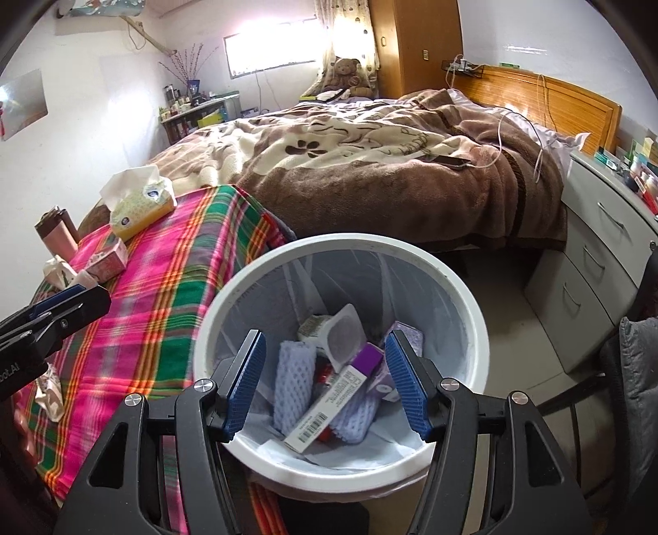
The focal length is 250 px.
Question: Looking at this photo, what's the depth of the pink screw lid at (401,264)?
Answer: I can't find the pink screw lid in this picture.

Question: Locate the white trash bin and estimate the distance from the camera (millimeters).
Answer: (464,305), 187 mm

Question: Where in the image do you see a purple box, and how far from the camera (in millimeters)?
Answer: (337,395), 226 mm

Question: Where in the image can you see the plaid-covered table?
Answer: (156,296)

